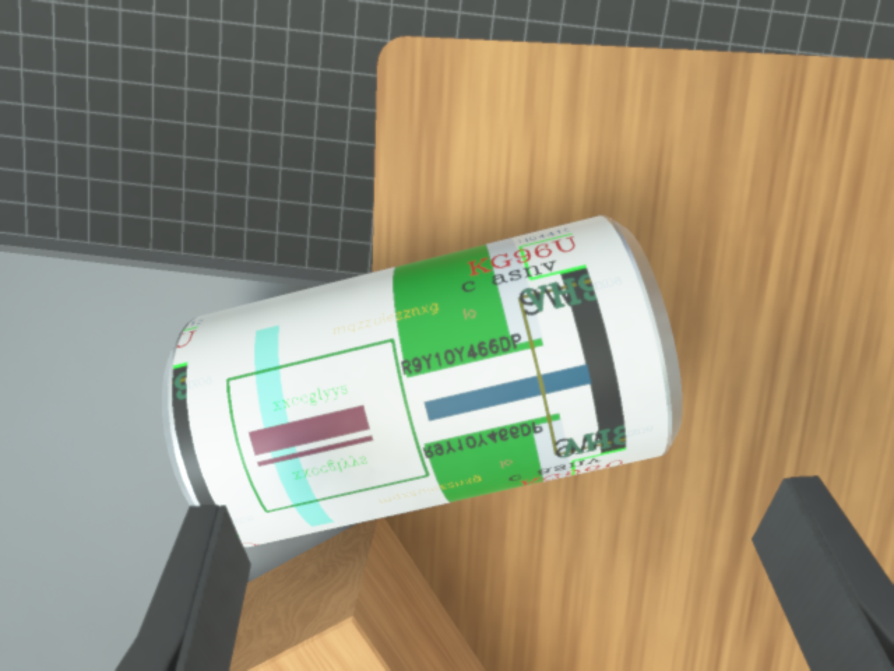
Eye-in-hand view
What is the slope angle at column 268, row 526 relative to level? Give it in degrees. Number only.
38
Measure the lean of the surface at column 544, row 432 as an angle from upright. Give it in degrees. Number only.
74
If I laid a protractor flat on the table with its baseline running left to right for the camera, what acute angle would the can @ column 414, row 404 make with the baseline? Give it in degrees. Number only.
14
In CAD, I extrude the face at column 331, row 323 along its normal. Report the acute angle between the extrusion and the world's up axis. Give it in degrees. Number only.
51
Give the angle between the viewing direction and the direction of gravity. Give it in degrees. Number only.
13
